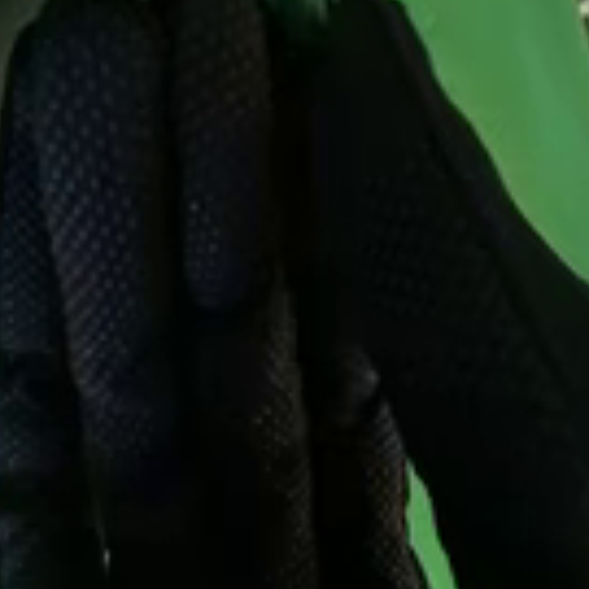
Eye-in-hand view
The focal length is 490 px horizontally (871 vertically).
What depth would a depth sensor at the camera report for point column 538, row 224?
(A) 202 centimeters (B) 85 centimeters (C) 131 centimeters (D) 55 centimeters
C
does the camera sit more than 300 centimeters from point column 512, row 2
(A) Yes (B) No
B
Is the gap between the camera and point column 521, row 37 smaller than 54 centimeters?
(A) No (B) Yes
A
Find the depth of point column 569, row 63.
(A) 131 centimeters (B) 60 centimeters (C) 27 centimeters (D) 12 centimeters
A
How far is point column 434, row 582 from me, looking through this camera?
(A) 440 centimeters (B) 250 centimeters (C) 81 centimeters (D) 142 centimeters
D
